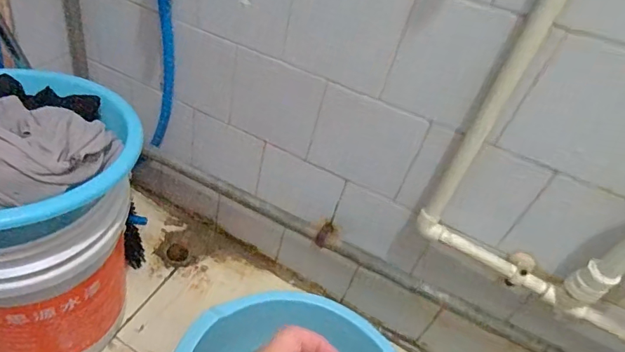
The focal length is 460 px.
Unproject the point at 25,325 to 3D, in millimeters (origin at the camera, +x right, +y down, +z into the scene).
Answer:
(-400, 210, 577)

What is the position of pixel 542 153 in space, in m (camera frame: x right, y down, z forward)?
(0.264, -0.024, 0.611)

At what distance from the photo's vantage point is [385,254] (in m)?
0.787

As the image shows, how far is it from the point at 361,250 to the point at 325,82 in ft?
0.905

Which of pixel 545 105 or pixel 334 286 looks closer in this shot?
pixel 545 105

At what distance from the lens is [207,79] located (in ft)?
2.506

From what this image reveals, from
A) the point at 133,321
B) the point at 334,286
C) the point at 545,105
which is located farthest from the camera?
the point at 334,286

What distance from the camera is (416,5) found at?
1.884 feet

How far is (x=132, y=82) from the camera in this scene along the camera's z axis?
83.3 cm

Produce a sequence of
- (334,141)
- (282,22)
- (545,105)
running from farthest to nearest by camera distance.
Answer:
1. (334,141)
2. (282,22)
3. (545,105)

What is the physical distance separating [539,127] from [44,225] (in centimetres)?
58.1

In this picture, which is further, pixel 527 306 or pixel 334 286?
pixel 334 286

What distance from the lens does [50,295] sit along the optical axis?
1.801 feet

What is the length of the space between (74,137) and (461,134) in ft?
1.536

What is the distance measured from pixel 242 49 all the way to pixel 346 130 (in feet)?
0.654

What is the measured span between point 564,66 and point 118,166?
1.635ft

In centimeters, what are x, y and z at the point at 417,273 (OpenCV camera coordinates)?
(16.7, 16.3, 80.3)

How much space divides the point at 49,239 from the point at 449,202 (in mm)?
519

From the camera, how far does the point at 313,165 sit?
0.771 meters

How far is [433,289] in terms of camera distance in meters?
0.748

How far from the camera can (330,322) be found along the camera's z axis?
0.751 m

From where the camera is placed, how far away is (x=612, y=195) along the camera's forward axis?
1.965 ft

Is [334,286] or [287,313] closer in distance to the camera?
[287,313]
